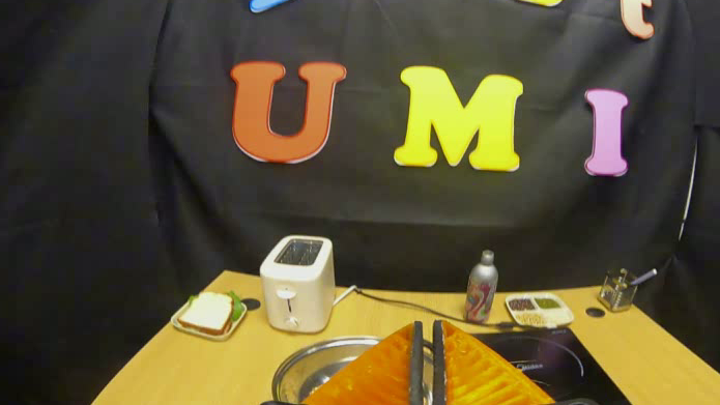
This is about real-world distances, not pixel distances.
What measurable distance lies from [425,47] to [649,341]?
95.3cm

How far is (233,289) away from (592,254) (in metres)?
1.017

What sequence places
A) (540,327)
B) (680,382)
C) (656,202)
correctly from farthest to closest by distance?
(656,202), (540,327), (680,382)

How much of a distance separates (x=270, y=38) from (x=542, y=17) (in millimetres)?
755

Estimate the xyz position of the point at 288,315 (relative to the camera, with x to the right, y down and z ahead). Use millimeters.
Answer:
(-151, 250, 616)

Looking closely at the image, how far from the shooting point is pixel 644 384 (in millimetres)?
322

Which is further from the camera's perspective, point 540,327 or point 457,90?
point 457,90

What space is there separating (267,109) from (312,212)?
12.86 inches

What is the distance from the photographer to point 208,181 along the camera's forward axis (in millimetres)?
870

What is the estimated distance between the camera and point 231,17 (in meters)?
0.748

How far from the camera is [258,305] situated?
708 mm

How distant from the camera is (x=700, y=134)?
24.25 inches

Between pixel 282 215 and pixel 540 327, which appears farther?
pixel 282 215

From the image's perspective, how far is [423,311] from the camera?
705 mm

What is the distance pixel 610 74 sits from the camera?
69.1 centimetres

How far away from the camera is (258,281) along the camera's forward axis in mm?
813

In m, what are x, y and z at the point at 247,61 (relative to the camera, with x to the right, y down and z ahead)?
(-0.324, -0.412, 0.785)

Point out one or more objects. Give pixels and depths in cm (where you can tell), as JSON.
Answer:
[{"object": "plate", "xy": [218, 335], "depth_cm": 55.9}, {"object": "utensil", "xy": [617, 288], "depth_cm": 59.6}, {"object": "steel pot", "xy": [315, 364], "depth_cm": 48.9}, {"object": "wooden table", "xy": [190, 395]}, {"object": "white toaster", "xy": [296, 284], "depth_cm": 59.9}, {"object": "black induction cooktop", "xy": [569, 364], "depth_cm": 40.2}]
